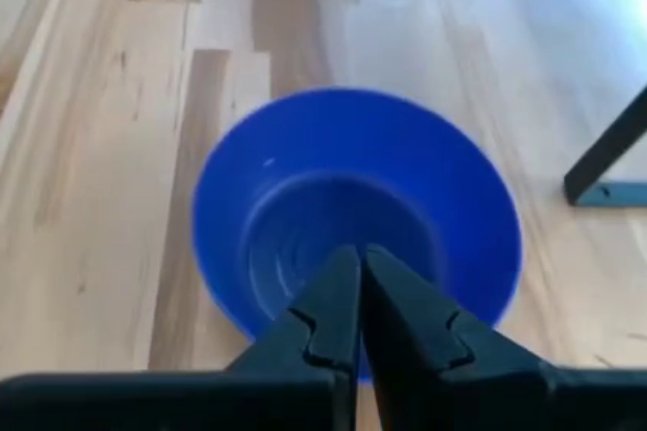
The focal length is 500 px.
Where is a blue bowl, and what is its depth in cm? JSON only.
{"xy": [342, 169], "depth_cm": 23.5}
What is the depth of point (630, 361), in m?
0.21
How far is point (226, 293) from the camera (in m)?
0.19
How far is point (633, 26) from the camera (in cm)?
33.8
